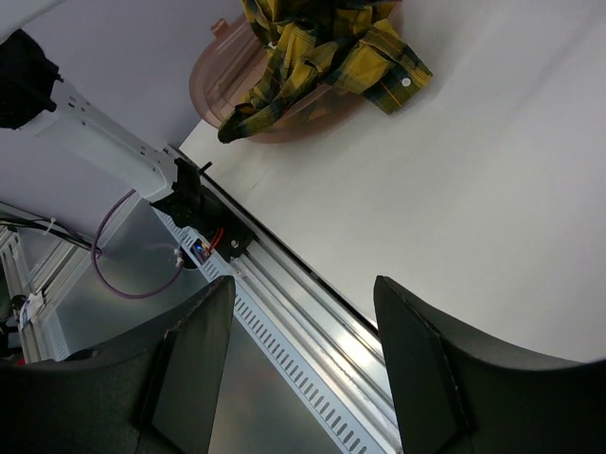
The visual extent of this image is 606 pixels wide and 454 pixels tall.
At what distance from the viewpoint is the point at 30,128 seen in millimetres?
399

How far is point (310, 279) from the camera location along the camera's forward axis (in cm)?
55.4

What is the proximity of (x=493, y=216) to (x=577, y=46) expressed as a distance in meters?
0.262

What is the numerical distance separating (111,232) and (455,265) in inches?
29.88

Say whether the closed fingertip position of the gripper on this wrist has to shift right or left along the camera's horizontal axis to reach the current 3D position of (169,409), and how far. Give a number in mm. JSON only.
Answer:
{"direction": "left", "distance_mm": 28}

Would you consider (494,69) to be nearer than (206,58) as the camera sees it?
Yes

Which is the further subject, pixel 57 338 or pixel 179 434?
pixel 57 338

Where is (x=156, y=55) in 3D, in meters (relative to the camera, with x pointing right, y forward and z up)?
(-0.306, 0.750, 0.359)

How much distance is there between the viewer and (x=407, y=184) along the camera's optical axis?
533mm

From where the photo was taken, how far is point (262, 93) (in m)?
0.621

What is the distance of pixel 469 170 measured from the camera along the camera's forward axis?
496 mm

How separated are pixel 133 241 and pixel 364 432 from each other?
620 millimetres

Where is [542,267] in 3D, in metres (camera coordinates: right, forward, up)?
(0.265, 0.413, -0.041)

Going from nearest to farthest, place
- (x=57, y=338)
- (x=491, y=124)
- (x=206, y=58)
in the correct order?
(x=491, y=124), (x=206, y=58), (x=57, y=338)

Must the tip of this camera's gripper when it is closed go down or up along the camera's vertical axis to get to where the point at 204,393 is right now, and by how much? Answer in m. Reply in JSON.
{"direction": "down", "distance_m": 0.028}

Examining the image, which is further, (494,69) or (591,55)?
(494,69)

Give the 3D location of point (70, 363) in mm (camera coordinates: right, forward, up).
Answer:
(-39, 61, -22)

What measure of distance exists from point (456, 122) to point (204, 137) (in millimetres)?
533

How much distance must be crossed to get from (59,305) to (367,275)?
75.5cm

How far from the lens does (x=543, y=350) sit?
384 mm

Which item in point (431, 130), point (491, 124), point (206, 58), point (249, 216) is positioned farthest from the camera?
point (206, 58)

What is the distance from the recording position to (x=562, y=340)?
37.9 cm

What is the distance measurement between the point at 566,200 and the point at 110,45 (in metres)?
0.787

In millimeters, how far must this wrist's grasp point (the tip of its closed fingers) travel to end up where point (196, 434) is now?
67

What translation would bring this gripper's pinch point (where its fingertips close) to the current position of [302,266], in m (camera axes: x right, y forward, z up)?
(-0.005, 0.429, -0.035)

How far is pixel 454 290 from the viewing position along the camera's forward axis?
0.449 meters

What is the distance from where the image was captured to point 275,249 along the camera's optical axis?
608 millimetres
